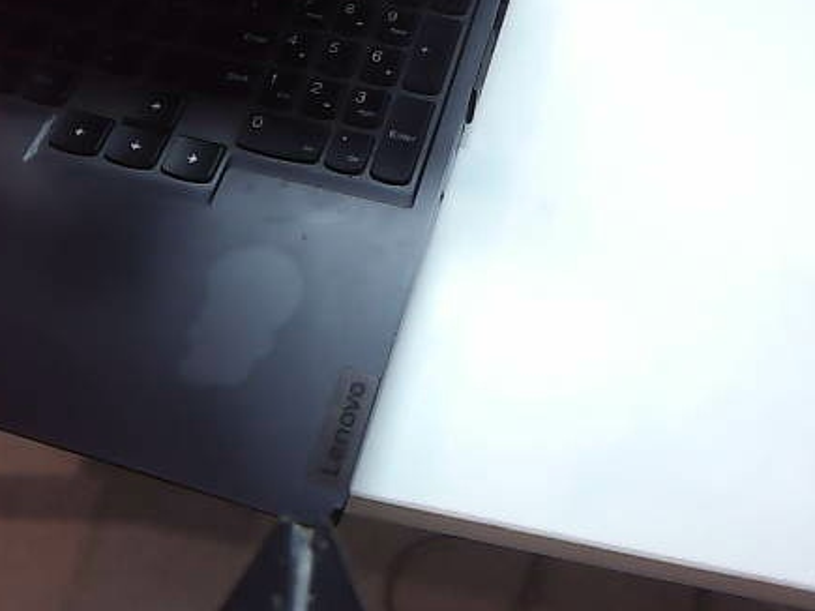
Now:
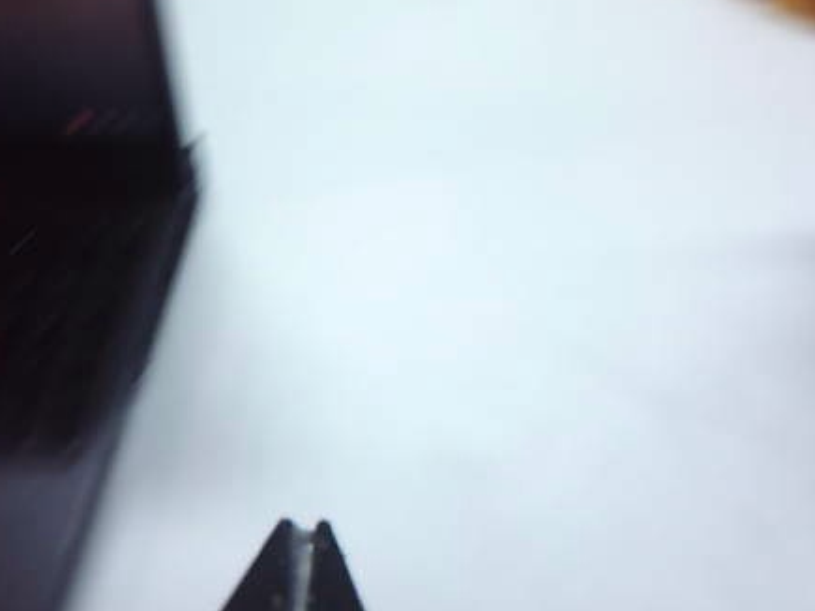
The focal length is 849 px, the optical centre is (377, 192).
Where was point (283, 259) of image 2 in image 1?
[623, 19]
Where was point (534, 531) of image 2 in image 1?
out of view
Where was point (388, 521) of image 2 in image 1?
[729, 327]
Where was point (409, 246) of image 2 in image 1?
[773, 26]
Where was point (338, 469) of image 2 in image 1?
[675, 261]
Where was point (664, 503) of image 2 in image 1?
out of view
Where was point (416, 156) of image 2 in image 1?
out of view
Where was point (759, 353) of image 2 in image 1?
out of view
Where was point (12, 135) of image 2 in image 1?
out of view
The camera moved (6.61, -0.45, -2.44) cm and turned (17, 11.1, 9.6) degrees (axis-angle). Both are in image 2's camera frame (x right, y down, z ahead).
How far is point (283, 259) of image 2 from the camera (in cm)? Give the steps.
Same point in image 1: (623, 19)
Lens distortion: small
Corrected for the turn = (623, 19) rotated by (-17, -11.1, -9.6) degrees = (439, 252)
Disparity in x = 439 - 283 = 156 px
Pixels from centre = 439 - 377 = 62 px
Depth = (focal length * move right - pixels from centre * move ahead) / disparity = (849 * 6.61 - 62 * (-2.44)) / 156 = (5611.89 - (-151.28)) / 156 = 5763.17 / 156 = 36.9 cm
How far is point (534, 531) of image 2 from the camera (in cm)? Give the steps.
Same point in image 1: out of view, so can't triangulate
Depth ≈ 28.2 cm
